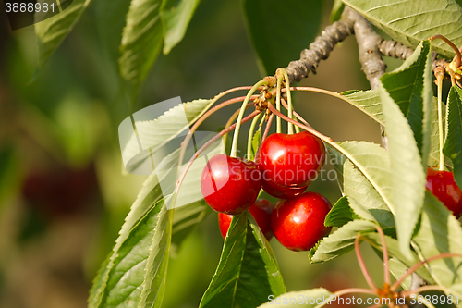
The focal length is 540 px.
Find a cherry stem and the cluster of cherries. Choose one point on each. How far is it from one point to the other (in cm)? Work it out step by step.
Cherry stem: at (440, 114), depth ≈ 18.9 cm
Cluster of cherries: at (277, 181), depth ≈ 18.6 cm
Difference in the image plane ≈ 6.2 cm
Depth difference = 18.9 − 18.6 = 0.3 cm
Distance = √(difference in the image plane² + depth difference²) = √(6.2² + 0.3²) = 6.2 cm
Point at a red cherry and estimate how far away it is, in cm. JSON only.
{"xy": [290, 161], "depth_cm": 18.0}
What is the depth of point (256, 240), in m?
0.200
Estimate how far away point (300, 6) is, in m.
0.267
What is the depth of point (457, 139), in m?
0.184
